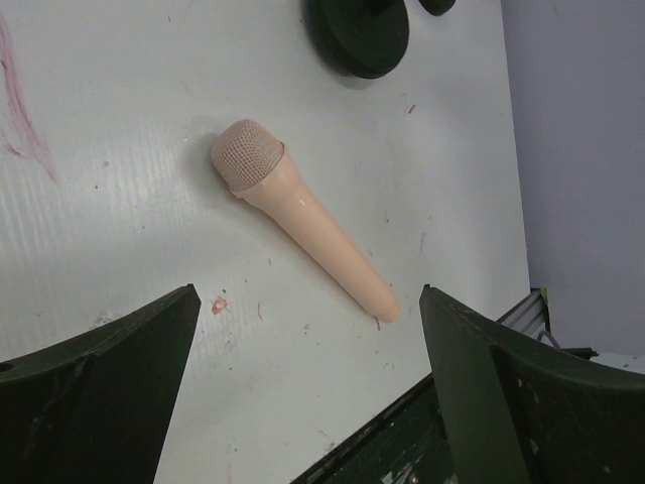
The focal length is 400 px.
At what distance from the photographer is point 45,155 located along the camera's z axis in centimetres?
20.8

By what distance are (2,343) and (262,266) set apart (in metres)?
0.16

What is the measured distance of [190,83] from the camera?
267 mm

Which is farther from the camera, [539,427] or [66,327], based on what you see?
[66,327]

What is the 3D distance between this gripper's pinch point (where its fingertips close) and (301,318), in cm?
18.7

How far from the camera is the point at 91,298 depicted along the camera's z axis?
220 mm

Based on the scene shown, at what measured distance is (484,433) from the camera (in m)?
0.09

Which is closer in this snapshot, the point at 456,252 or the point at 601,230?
the point at 456,252

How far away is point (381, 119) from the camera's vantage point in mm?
418

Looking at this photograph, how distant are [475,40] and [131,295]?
1.971ft

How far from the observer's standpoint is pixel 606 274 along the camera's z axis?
677 mm

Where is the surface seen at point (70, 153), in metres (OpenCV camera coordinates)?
(-0.141, -0.051, 0.216)

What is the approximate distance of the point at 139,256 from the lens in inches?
9.44

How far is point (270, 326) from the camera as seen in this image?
30.8 cm

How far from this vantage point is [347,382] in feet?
1.20

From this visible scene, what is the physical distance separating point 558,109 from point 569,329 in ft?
1.31

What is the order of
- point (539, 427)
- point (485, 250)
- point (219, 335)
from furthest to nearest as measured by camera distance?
point (485, 250) → point (219, 335) → point (539, 427)

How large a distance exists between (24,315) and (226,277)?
11.8 cm

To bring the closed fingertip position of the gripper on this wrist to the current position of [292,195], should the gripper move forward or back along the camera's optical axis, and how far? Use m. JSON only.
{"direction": "forward", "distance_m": 0.129}

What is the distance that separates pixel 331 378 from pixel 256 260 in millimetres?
133

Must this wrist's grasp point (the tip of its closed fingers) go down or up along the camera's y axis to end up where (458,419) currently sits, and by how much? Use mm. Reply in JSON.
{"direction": "down", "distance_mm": 29}

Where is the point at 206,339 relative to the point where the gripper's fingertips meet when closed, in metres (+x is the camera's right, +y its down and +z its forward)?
(-0.075, 0.045, 0.120)

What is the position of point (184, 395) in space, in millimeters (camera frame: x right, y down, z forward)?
(-92, 98, 257)

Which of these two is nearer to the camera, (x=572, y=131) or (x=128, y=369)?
(x=128, y=369)

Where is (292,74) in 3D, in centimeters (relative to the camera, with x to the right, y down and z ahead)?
(-2.7, -14.6, 33.2)

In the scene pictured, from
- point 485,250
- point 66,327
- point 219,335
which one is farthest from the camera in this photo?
point 485,250

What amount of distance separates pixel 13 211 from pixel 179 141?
0.10 meters
